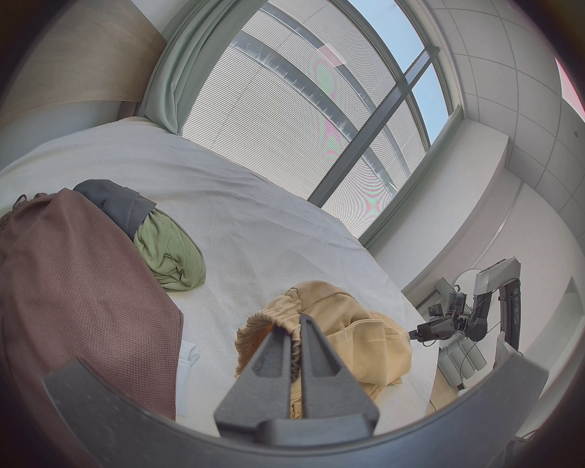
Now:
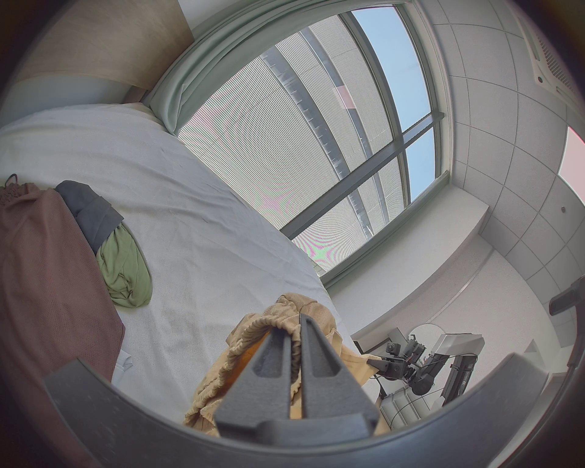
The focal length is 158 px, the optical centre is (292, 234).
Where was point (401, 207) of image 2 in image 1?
[421, 152]
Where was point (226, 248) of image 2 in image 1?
[265, 219]
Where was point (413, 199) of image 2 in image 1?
[432, 142]
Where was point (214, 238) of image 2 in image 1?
[251, 212]
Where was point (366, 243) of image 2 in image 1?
[394, 198]
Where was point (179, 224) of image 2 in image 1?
[213, 204]
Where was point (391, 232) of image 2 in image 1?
[419, 180]
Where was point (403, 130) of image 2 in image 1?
[403, 71]
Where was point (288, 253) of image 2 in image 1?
[322, 219]
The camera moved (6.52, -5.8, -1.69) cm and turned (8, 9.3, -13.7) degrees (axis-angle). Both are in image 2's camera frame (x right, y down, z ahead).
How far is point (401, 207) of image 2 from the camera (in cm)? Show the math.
Match in image 1: (421, 152)
Lens distortion: too large to triangulate
Depth: about 207.2 cm
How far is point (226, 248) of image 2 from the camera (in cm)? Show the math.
Match in image 1: (265, 219)
Lens distortion: small
Corrected for the turn = (265, 219) rotated by (-8, -9.3, 13.7) degrees = (240, 231)
Parallax in y = 231 - 248 = -17 px
Pixels from centre = 231 - 234 = -3 px
Depth = (focal length * move down - pixels from centre * move ahead) / parallax = (158 * (-5.8) - (-3) * (-1.69)) / (-17) = (-916.4 - 5.07) / (-17) = -921.47 / (-17) = 54.2 cm
